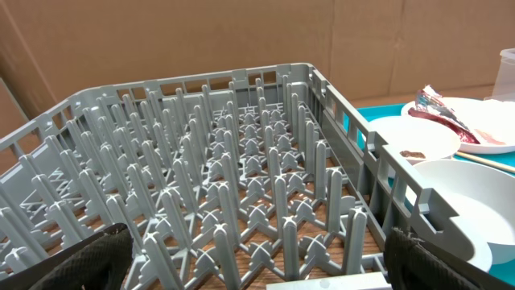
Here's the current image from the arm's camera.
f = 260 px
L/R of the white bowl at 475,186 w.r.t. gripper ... right
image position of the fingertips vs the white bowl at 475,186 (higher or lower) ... lower
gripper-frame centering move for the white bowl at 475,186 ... right: 24.9 cm and down: 10.0 cm
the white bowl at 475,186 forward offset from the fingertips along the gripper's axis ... 17.6 cm
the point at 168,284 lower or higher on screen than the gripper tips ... lower
